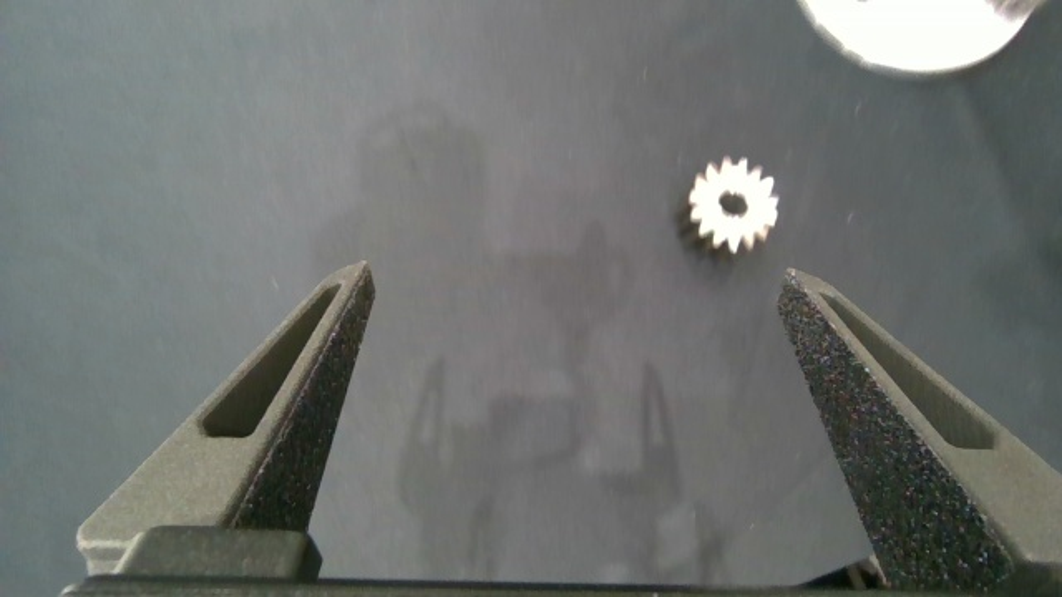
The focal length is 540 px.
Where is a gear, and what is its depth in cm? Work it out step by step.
Location: (732, 199)
Endpoints: (696, 182), (770, 228)
Apparent span = sqrt((770 - 696)**2 + (228 - 182)**2) = 87 px
Real span ~ 4.2 cm
Distance from the camera = focal length * real span / apparent span = 540 * 4.2 / 87 = 26.1 cm
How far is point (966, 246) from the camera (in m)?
0.28
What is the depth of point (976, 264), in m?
0.28
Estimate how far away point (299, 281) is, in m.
0.26
